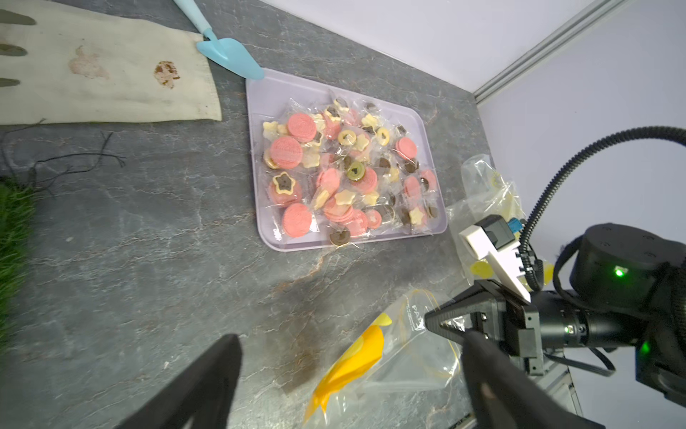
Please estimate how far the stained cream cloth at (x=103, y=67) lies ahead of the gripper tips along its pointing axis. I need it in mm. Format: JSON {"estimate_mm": 249}
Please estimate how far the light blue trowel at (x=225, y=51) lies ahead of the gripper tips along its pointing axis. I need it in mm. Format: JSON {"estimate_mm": 355}
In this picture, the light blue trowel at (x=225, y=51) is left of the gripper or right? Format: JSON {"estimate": "left"}
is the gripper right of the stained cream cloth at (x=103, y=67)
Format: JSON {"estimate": true}
